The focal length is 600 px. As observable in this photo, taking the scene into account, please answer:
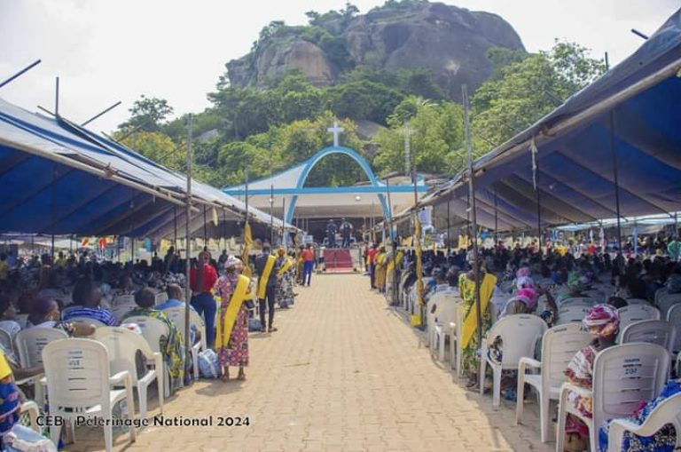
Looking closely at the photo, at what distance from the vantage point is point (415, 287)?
1166cm

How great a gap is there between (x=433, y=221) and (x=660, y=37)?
26643mm

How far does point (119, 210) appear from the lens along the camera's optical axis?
45.6 ft

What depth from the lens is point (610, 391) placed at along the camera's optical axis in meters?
3.70

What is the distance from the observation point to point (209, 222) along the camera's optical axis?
2053 cm

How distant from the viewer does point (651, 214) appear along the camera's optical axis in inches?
545

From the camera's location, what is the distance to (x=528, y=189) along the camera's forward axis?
1203 centimetres

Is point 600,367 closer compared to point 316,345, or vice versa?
point 600,367

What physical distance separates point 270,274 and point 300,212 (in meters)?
28.7

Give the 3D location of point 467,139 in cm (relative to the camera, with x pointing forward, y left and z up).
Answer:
(657, -139, 94)

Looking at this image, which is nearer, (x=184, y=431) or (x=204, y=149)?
(x=184, y=431)

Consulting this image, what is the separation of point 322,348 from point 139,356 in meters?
3.89

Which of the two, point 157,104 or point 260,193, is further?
point 157,104

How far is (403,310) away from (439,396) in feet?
24.2

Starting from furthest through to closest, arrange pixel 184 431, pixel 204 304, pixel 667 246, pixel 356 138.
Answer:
pixel 356 138
pixel 667 246
pixel 204 304
pixel 184 431

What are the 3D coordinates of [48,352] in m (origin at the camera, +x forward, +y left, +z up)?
(4.22, 2.05, -0.89)

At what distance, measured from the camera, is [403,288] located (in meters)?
13.3

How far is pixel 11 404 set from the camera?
297 cm

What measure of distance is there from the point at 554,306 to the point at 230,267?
3612 mm

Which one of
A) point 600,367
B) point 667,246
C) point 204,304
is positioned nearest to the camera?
point 600,367

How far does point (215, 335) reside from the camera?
8.12 meters

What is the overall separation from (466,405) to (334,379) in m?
1.68

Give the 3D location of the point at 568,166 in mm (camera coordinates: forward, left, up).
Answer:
(9281, -3520, 916)
